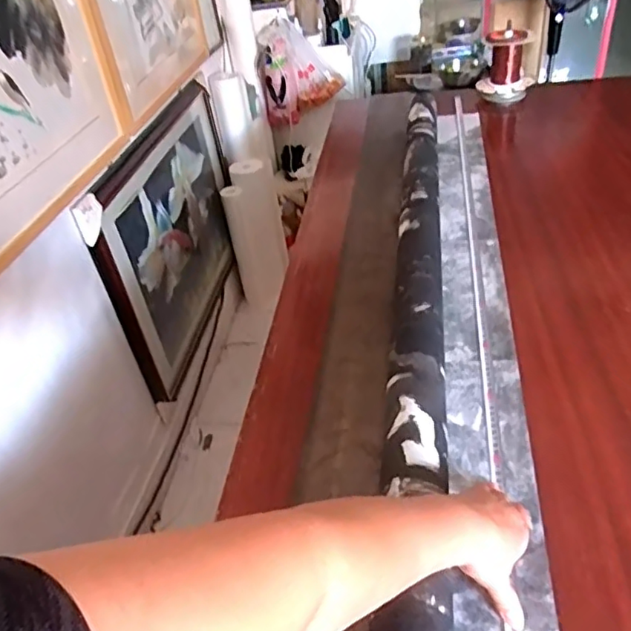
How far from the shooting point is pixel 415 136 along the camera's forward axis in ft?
4.285

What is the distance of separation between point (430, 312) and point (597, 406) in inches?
9.48

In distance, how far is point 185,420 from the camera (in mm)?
1870

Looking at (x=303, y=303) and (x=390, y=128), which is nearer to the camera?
(x=303, y=303)

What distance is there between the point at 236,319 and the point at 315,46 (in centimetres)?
120.8

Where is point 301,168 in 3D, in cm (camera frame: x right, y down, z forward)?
(-6.4, -68.6, 262.3)

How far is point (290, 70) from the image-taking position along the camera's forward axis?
234.3 centimetres

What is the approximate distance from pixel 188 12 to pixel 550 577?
80.04 inches

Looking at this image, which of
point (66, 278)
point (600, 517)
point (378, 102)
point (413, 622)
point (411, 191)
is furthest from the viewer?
point (378, 102)

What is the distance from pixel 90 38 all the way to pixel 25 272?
561 millimetres

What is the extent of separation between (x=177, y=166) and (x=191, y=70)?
0.336 metres

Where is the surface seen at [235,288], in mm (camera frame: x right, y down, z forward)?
(-341, -116, 2399)

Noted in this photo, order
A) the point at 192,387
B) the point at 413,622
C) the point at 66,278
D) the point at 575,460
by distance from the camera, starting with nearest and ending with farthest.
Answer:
the point at 413,622 < the point at 575,460 < the point at 66,278 < the point at 192,387

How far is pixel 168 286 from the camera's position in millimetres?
1758

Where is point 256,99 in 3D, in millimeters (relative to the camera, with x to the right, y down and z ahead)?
(-250, -916, 2375)

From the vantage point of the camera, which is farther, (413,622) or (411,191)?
(411,191)

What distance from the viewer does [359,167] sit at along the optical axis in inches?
55.42

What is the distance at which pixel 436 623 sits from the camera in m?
0.464

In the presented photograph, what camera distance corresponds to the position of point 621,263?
0.955m

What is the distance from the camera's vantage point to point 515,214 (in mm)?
1110

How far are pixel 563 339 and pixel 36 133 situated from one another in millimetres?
1020

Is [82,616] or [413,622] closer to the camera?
[82,616]

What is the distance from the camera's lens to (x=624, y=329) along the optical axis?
821mm
